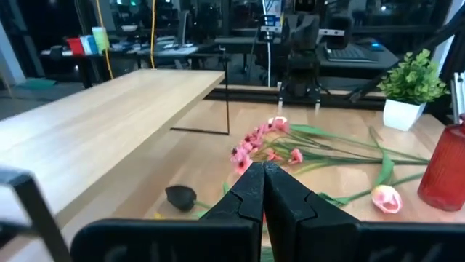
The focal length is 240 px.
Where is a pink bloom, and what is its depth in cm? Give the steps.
Pixel: (386, 199)
Opposite edges: (378, 207), (395, 190)
Size in the image = sqrt((395 - 378)^2 + (207 - 190)^2) = 24 px
Actual size ≈ 3.4 cm
Depth = focal length * actual size / size in the image = 240 * 3.4 / 24 = 34.0 cm
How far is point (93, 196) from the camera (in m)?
0.17
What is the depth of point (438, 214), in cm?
32.5
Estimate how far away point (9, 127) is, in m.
0.26
